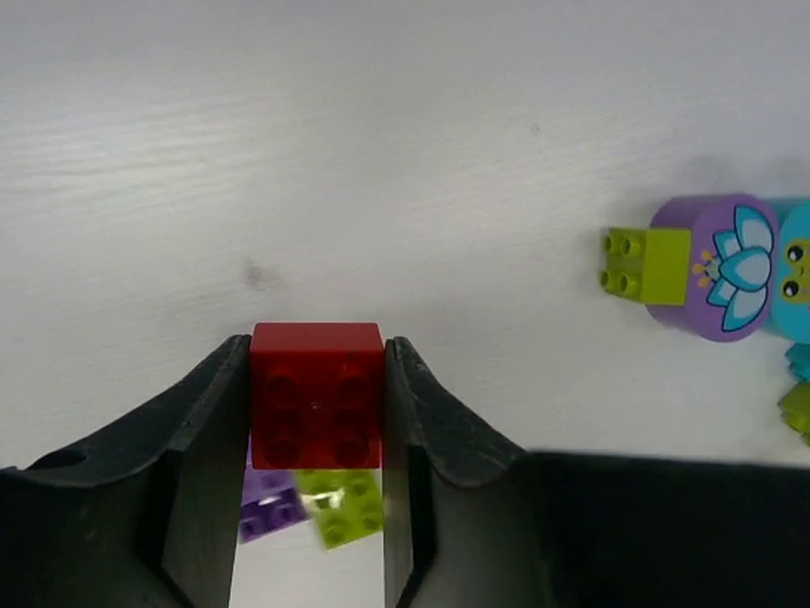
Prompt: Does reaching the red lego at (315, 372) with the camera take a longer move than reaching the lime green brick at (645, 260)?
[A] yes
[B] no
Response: B

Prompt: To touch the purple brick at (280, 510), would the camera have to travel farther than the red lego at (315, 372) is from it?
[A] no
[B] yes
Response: B

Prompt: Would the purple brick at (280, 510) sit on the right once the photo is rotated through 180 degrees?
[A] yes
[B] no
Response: A

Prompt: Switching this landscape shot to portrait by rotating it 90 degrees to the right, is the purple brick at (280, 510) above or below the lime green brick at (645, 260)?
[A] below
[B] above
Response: B

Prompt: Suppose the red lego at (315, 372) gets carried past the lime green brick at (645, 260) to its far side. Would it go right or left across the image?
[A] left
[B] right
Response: B

